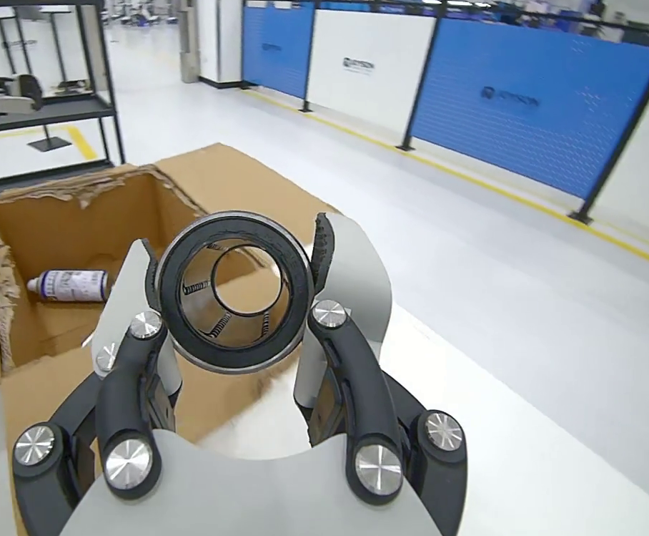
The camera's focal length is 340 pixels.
How far back from the lens is the bottle at <66, 285> in cm? Format: JSON
Answer:
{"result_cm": 41.3}
depth from camera for the spot at pixel <405, 207>
(in cm) Format: JSON
Answer:
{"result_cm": 230.1}
What distance is the spot at pixel <503, 86> from the camera at in cm? Format: JSON
Answer:
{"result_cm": 263.9}
The spot at pixel <67, 336> vs the spot at pixel <148, 285>, which is nearer the lens? Format: JSON
Answer:
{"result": "spot at pixel <148, 285>"}
How far is the spot at pixel <561, 292> beyond the spot at pixel <478, 408> as seen from the camera in cm? Format: JSON
Answer:
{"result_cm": 139.9}
Please estimate how far the spot at pixel <67, 336> lies from the bottle at <66, 285>. (in cm) Format: JSON
Answer:
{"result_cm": 6.7}
What distance is the spot at pixel <307, 136> from the camera at in cm? Format: JSON
Answer:
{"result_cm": 317.1}
